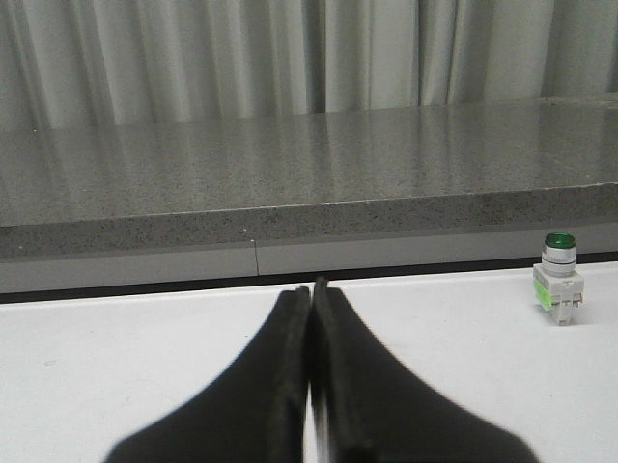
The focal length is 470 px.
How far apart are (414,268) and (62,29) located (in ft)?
3.17

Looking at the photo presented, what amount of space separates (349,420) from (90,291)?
0.56 m

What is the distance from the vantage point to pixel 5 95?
3.569 feet

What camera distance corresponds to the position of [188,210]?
0.52 meters

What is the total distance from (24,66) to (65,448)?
1016 mm

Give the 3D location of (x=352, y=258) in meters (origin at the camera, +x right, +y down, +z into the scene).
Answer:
(0.050, 0.055, 0.546)

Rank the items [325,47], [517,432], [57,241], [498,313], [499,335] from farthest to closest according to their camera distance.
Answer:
[325,47] → [57,241] → [498,313] → [499,335] → [517,432]

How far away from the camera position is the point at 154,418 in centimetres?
36.6

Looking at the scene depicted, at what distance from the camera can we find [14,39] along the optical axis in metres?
1.07

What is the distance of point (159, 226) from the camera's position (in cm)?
51.5

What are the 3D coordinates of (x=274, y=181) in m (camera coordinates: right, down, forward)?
(-0.045, -0.036, 0.600)

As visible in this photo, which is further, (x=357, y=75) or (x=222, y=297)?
(x=357, y=75)

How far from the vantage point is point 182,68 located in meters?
1.08

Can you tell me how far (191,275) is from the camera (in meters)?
0.55

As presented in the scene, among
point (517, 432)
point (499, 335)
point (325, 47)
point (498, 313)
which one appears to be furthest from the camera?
point (325, 47)

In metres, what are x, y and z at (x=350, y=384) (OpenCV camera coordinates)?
(0.006, 0.027, 0.075)

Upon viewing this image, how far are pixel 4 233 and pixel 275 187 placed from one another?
29.8 cm

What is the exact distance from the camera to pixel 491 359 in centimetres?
40.2

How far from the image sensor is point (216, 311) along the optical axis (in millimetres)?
502

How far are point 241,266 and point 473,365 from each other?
271mm

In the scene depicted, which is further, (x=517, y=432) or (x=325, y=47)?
(x=325, y=47)

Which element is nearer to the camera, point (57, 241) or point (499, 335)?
point (499, 335)

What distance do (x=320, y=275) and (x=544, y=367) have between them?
0.822 ft
